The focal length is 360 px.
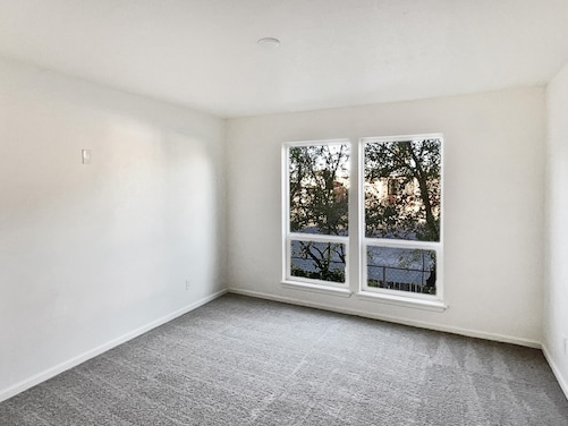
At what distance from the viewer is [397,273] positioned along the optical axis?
4.11 metres

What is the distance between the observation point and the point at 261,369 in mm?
2931

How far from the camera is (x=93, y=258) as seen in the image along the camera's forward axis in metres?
3.17

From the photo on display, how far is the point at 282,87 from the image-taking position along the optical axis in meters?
3.45

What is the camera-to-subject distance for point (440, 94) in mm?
3673

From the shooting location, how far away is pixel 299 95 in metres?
3.74

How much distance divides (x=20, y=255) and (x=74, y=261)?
1.44 feet

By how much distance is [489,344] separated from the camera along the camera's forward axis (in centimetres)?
345

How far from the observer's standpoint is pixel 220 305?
453 cm

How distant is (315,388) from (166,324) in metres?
1.97

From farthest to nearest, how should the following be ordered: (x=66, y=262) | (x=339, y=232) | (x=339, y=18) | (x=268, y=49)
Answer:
(x=339, y=232) > (x=66, y=262) > (x=268, y=49) > (x=339, y=18)

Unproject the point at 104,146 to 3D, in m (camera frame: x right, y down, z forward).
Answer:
(-1.62, -0.59, 3.29)

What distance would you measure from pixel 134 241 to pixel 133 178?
2.06ft

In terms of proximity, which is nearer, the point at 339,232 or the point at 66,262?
the point at 66,262

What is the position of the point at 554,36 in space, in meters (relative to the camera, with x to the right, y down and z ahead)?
(1.65, -1.07, 2.34)

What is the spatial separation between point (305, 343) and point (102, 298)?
6.37ft

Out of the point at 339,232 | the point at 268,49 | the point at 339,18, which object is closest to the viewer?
the point at 339,18

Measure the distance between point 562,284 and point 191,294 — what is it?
365cm

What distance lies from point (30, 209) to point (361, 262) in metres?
3.26

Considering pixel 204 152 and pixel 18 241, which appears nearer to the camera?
pixel 18 241

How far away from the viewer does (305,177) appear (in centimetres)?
466

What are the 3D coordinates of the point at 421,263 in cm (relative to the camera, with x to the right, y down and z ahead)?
(149, 56, 399)
